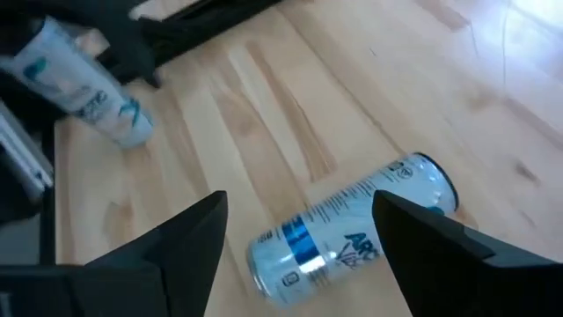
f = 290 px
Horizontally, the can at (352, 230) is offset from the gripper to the right.
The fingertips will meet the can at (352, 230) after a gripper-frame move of 39 mm right, 60 mm down and 69 mm forward.
